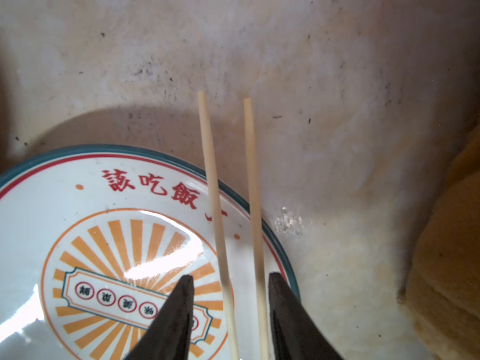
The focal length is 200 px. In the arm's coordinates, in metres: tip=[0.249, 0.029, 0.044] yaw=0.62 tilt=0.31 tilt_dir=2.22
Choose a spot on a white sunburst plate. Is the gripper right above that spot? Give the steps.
White sunburst plate: pixel (79, 239)
Spot straight below the gripper: (230, 258)
Error right in the picture ≈ -0.096 m
Error up in the picture ≈ 0.008 m
Picture right, in the arm's axes = (cos(yaw), sin(yaw)) = (cos(0.62), sin(0.62)) = (0.814, 0.581)
Picture up, in the arm's axes = (-sin(yaw), cos(yaw)) = (-0.581, 0.814)
Move = error right × picture right + error up × picture up = -0.096 × (0.814, 0.581) + 0.008 × (-0.581, 0.814) = (-0.083, -0.049) m
New position = tip + move = (0.249, 0.029) + (-0.083, -0.049) = (0.166, -0.020) m
Length of the move = √((-0.083)² + (-0.049)²) = 0.096 m
Lined up (within 0.02 m)? 0.096 ≥ 0.02, so no
